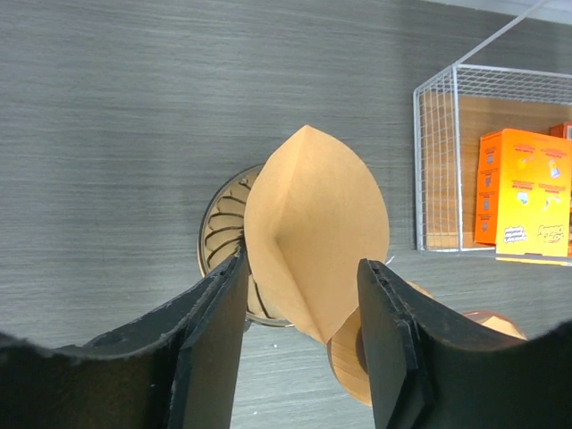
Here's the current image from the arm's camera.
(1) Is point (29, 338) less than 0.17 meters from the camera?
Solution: No.
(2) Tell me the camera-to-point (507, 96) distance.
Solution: Approx. 0.479 meters.
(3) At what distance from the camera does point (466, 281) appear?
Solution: Approx. 0.470 meters.
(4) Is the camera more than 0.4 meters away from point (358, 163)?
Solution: No.
